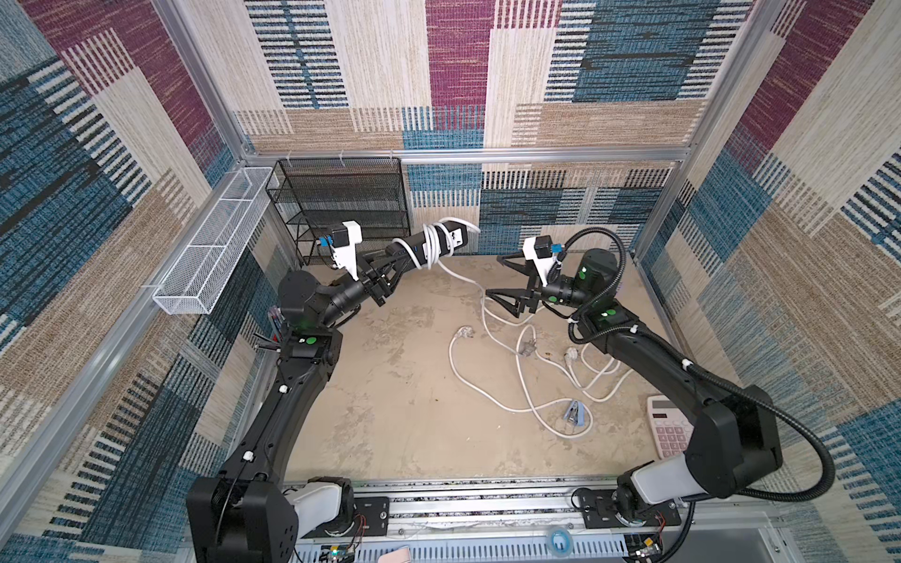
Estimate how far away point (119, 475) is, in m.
0.603
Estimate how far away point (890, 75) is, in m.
0.529
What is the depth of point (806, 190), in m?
0.661
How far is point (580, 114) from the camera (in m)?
0.894
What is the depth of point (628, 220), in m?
1.171
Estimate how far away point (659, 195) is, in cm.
108.7
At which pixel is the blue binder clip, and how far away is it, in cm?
(576, 413), 86.5 cm
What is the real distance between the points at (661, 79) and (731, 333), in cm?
62.5
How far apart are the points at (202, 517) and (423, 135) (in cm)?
87.4
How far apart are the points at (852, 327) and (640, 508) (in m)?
0.471
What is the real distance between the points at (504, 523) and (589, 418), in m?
0.316
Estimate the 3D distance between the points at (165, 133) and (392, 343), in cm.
68.7
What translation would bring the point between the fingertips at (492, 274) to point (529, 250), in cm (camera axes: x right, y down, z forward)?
5.6, -3.7, -9.1
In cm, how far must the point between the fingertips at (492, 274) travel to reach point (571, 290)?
15.6
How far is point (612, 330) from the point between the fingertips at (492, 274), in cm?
24.5
